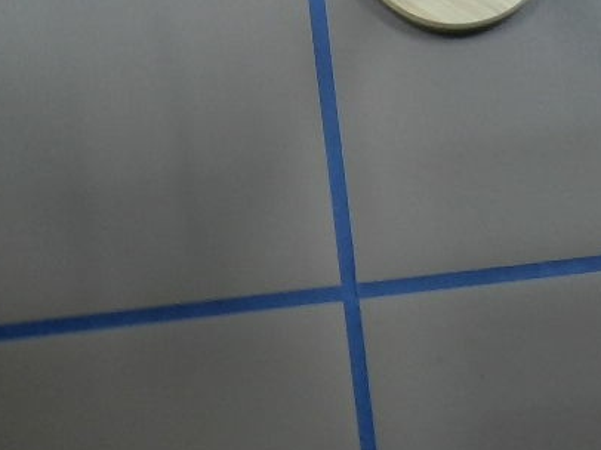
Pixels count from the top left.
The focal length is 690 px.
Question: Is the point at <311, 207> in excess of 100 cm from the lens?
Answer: No

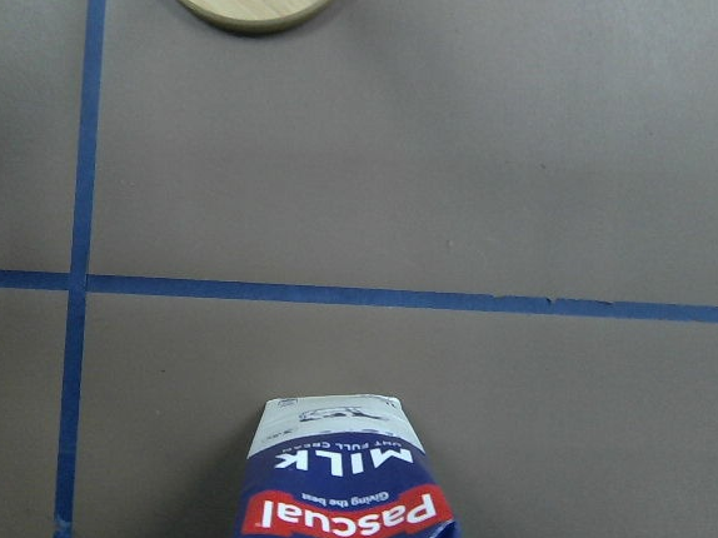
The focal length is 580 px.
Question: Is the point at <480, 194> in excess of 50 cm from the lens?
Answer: No

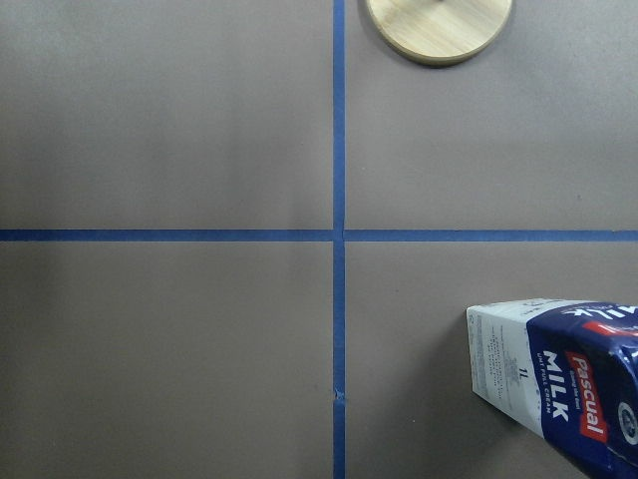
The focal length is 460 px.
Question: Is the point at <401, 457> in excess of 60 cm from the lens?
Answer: No

